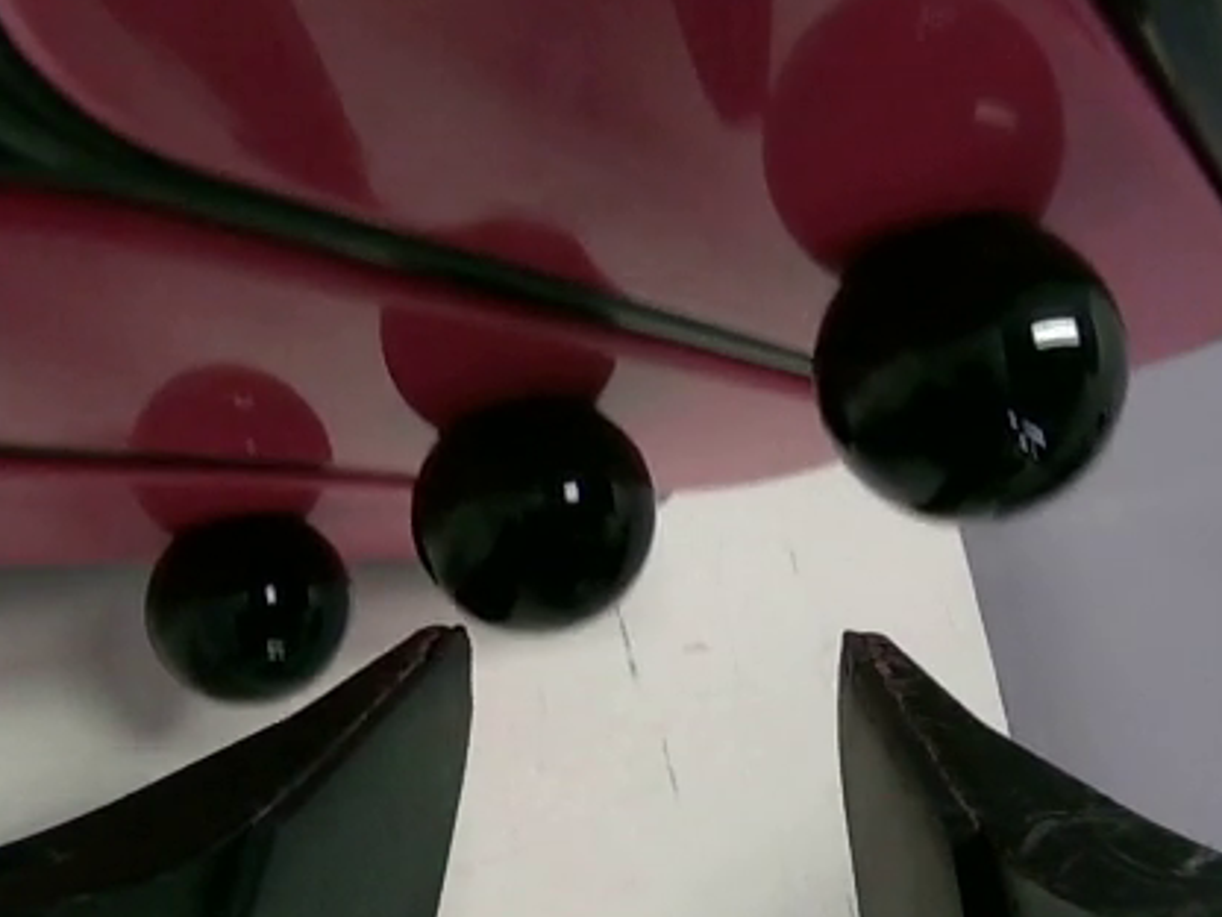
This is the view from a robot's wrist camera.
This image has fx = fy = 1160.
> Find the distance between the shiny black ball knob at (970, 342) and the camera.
0.102 m, roughly.
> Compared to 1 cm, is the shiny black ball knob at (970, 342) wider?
Yes
